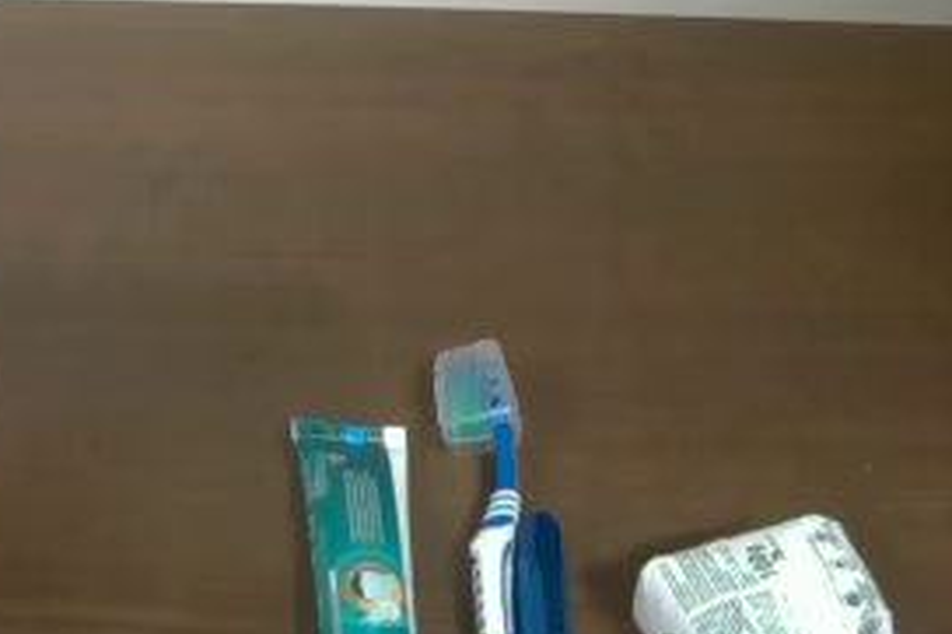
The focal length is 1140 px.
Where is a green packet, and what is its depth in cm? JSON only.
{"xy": [348, 457], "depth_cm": 32.0}
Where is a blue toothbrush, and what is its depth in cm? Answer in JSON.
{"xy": [477, 415], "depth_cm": 33.5}
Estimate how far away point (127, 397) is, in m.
0.35
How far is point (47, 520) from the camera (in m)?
0.31
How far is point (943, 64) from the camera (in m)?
0.60
